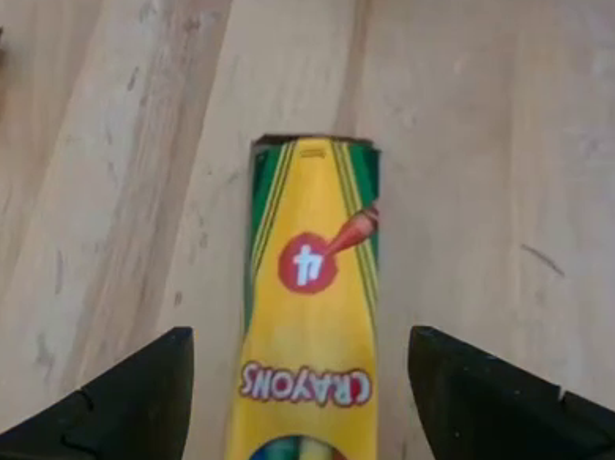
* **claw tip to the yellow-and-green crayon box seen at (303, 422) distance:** 1.7 centimetres
